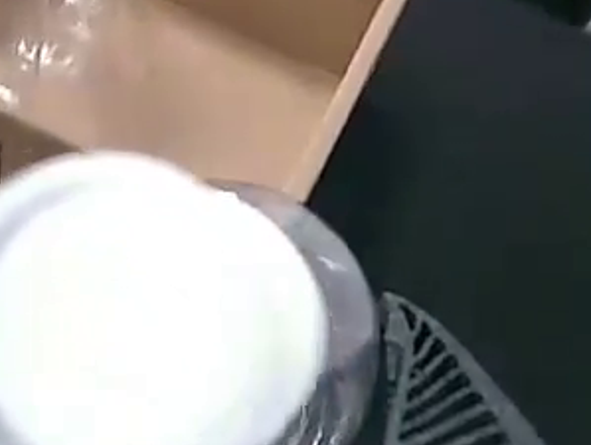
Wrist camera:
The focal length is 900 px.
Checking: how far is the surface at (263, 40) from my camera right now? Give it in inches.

13.9

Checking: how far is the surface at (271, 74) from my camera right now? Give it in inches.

13.5

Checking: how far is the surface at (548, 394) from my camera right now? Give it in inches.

11.1

